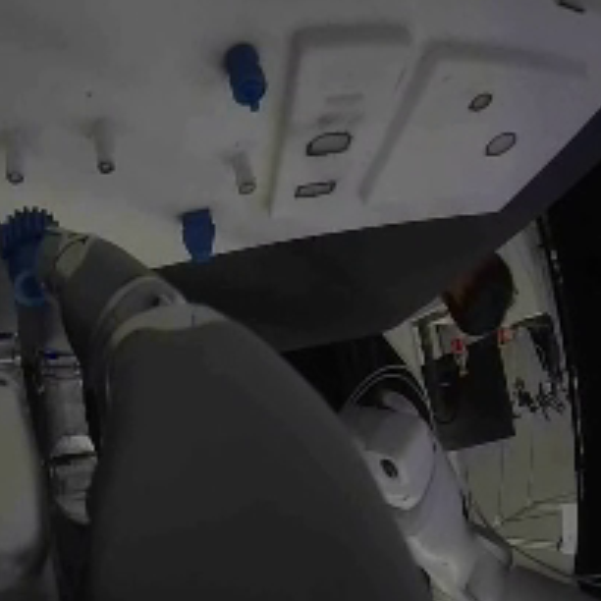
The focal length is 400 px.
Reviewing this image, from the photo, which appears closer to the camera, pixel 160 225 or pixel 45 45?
pixel 45 45

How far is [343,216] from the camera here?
305 millimetres

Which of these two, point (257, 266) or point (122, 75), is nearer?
point (122, 75)

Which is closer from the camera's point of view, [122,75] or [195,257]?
[122,75]

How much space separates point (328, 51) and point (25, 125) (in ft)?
0.421

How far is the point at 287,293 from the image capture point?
0.439 m

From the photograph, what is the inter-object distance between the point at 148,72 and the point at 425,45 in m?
0.124

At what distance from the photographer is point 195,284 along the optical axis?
347 millimetres

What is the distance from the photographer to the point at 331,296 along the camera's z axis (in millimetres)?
487

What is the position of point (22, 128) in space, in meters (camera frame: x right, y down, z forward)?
(-0.110, -0.065, 0.136)

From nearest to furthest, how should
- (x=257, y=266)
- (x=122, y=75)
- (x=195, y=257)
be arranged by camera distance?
(x=122, y=75) → (x=195, y=257) → (x=257, y=266)

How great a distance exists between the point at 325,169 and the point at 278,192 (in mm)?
30

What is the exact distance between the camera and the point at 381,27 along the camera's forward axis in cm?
16.5

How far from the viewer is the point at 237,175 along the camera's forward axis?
0.211 meters

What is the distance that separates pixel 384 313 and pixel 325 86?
0.472 metres

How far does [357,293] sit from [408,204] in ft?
0.643

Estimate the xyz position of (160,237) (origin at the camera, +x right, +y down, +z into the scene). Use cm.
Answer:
(-9.1, -3.6, 25.8)

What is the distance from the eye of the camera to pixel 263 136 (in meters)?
0.205

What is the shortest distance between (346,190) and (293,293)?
0.187 meters

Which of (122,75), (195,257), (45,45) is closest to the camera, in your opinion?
(45,45)

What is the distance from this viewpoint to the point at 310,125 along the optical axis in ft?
0.644

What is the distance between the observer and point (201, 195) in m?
0.233

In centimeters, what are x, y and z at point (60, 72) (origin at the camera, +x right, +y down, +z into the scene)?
(-8.3, -7.5, 12.5)
